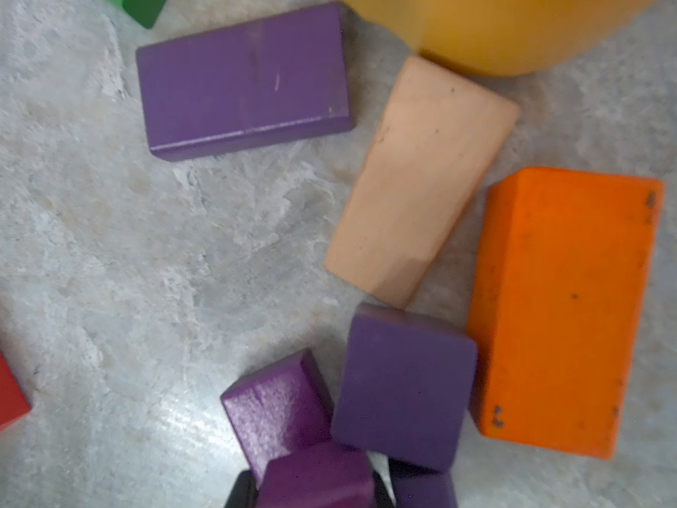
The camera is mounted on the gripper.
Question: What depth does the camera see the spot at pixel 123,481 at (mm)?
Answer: 120 millimeters

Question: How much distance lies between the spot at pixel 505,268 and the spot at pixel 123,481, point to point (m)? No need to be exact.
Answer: 0.13 meters

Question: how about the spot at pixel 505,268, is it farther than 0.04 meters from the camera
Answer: Yes

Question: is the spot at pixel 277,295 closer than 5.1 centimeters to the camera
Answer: No

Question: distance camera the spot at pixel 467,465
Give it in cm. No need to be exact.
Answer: 11 centimeters

